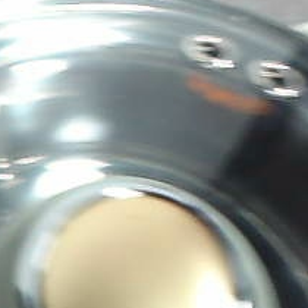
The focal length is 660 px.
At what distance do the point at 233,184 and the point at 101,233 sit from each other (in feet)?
0.444

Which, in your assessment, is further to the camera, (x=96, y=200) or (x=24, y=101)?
(x=24, y=101)

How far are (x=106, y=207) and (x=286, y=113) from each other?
0.386 feet

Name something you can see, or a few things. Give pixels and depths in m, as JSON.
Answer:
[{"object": "knob", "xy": [141, 292], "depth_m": 0.135}]

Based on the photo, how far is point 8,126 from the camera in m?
0.238

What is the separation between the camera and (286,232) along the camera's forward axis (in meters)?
0.269

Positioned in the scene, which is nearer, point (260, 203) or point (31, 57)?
point (31, 57)

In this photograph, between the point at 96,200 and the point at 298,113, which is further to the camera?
the point at 298,113

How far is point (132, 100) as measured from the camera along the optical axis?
25.1 cm

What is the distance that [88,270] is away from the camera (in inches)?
5.35

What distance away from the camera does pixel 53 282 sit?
0.135m

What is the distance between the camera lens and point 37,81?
0.235m

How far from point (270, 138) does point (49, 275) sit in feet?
0.440

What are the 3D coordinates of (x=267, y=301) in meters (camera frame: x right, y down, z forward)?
(0.026, 0.035, 0.160)

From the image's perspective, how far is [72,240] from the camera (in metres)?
0.139

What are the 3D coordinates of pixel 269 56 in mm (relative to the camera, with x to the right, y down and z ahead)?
(41, -35, 239)

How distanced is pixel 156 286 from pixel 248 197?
0.139 metres

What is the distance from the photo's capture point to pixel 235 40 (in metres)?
0.239
